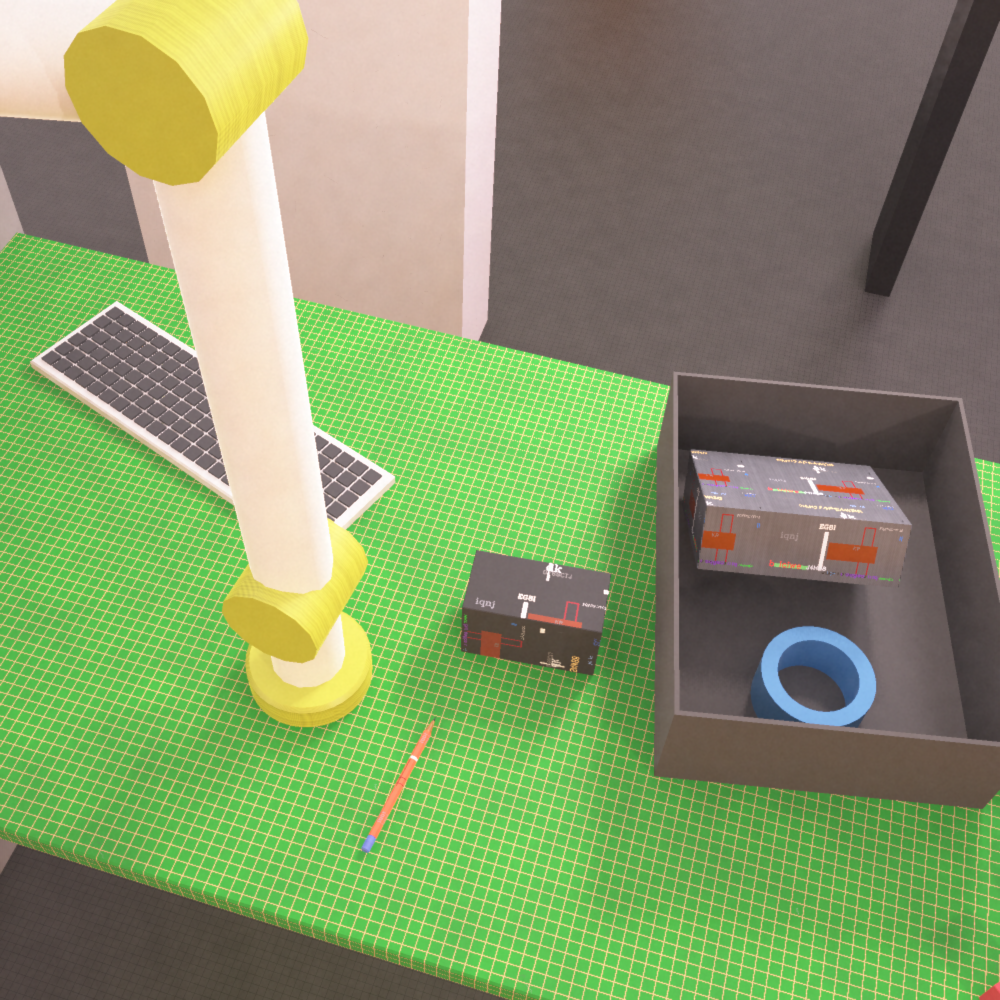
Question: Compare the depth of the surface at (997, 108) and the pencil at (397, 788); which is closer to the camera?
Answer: pencil at (397, 788)

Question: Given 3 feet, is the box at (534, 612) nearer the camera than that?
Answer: no

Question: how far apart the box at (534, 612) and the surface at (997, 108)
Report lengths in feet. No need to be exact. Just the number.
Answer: 9

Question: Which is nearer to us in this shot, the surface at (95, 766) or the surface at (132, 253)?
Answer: surface at (95, 766)

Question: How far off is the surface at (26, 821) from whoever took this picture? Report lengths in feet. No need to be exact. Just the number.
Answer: 3

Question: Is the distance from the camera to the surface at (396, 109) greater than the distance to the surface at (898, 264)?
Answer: no

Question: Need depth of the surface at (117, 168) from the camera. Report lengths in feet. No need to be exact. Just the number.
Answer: 10

